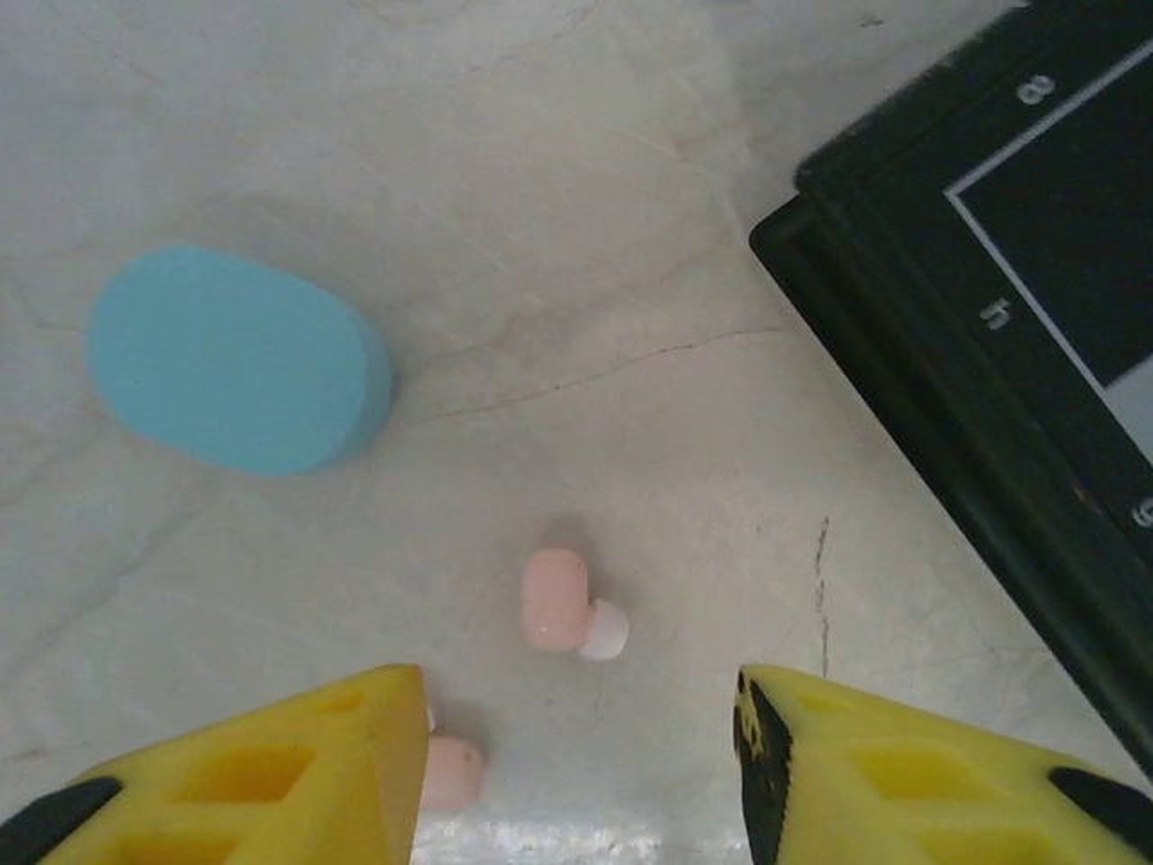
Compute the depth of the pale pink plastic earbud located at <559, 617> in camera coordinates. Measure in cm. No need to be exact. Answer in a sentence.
The pale pink plastic earbud located at <559, 617> sits 15 cm from the camera.

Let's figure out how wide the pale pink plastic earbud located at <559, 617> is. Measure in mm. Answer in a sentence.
A gripper closing on the pale pink plastic earbud located at <559, 617> needs an opening of about 19 mm.

